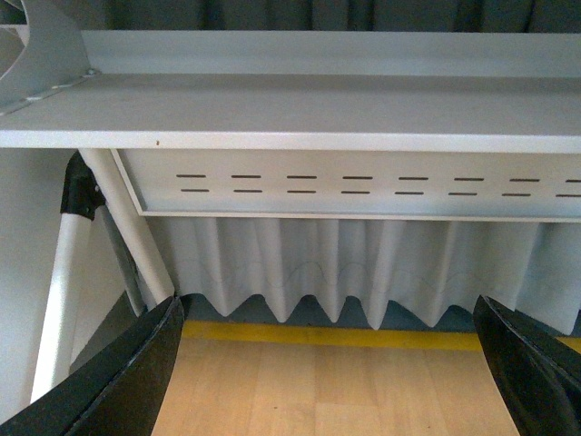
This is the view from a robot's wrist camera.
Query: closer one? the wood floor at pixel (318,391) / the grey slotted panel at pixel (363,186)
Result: grey slotted panel
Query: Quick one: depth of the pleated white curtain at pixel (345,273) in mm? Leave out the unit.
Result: 793
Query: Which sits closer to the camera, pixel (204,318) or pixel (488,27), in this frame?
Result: pixel (488,27)
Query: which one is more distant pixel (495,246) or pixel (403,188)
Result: pixel (495,246)
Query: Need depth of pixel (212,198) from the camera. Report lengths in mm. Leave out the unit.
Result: 609
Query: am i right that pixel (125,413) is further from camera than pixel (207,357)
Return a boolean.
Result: False
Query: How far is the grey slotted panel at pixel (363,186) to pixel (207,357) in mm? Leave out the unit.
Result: 471
